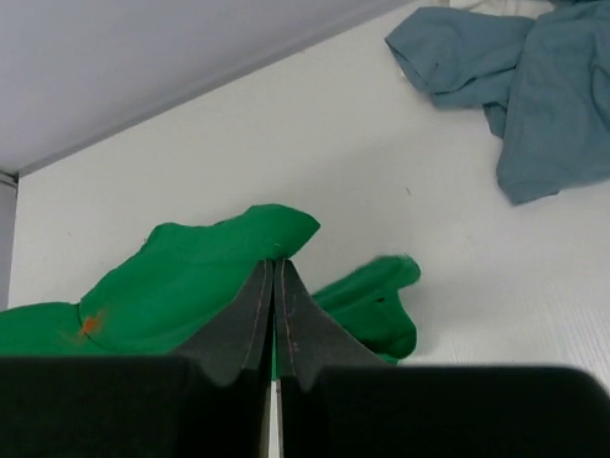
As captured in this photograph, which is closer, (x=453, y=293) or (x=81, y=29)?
(x=453, y=293)

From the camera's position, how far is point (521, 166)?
1.836 feet

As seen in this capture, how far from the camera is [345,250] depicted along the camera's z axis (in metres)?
0.653

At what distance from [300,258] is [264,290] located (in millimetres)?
565

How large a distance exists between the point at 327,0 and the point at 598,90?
39.8cm

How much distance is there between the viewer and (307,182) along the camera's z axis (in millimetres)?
706

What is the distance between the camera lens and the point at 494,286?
1.862 ft

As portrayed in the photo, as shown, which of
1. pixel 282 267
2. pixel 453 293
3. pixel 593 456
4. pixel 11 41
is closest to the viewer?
pixel 593 456

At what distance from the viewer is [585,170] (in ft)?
1.744

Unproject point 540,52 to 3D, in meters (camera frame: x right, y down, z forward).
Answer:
(0.268, -0.202, 0.556)

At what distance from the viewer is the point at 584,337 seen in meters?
0.520

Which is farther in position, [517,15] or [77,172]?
[77,172]

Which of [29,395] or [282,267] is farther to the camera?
[282,267]

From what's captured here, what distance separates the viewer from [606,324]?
0.516 meters

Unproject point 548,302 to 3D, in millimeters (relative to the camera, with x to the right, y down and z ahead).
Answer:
(265, 80, 542)

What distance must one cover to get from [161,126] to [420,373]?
2.937 feet

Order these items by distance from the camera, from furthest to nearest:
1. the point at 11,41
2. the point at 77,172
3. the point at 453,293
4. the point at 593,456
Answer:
the point at 77,172 > the point at 11,41 > the point at 453,293 > the point at 593,456

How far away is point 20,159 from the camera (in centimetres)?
100.2

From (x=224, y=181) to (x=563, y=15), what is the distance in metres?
0.503

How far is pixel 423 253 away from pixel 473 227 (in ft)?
0.217

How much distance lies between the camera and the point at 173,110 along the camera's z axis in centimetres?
86.1

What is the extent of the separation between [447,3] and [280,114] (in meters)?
0.285

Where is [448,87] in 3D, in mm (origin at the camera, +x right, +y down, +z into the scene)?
(181, -180, 615)
